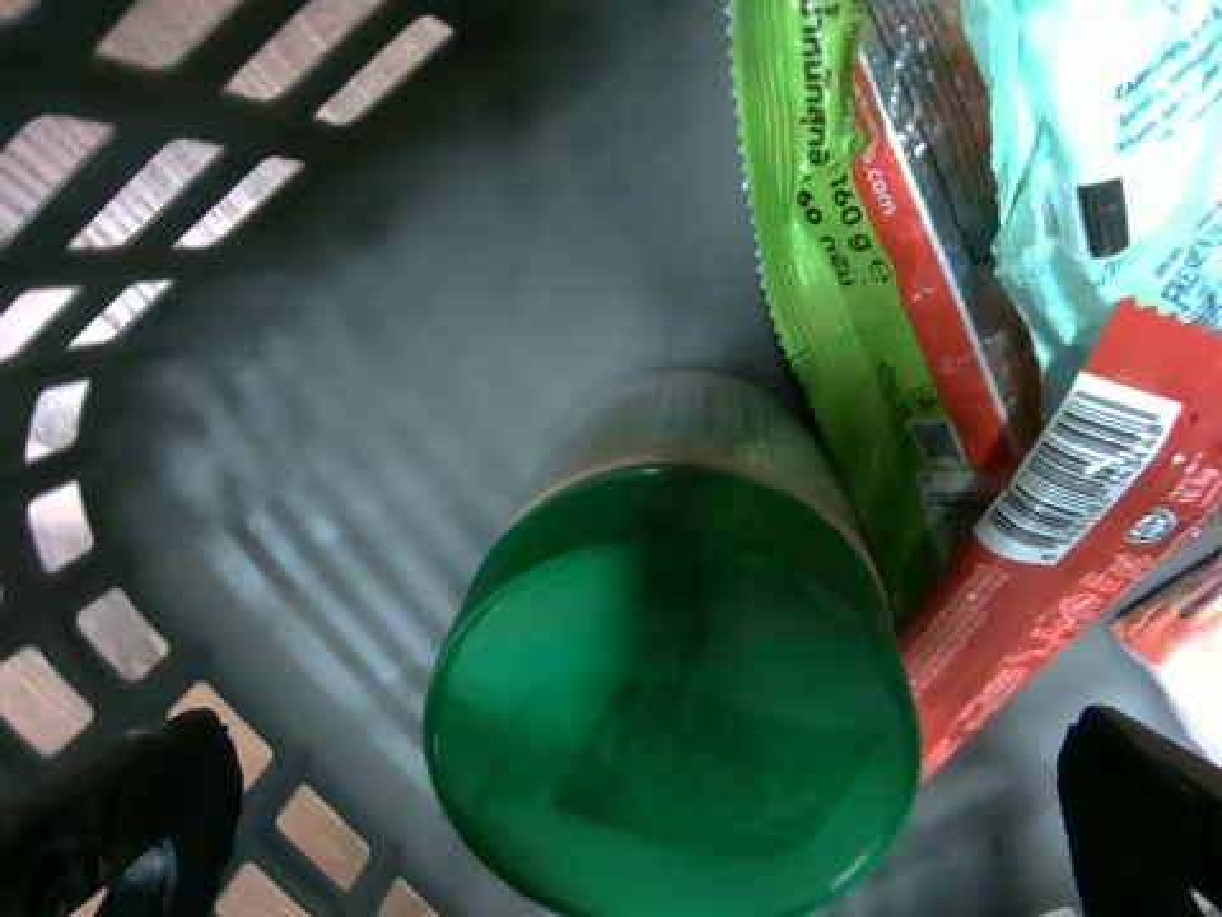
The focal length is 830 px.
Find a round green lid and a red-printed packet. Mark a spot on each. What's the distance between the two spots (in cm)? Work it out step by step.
Round green lid: pixel (670, 722), depth ~ 10.3 cm
Red-printed packet: pixel (1187, 406), depth ~ 11.2 cm
Difference across the image ~ 8.1 cm
Depth difference = 11.2 - 10.3 = 0.9 cm
Distance = sqrt(difference across the image**2 + depth difference**2) = sqrt(8.1**2 + 0.9**2) = 8.1 cm
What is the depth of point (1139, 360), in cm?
11.0
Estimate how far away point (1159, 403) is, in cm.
11.1
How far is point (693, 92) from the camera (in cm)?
16.1
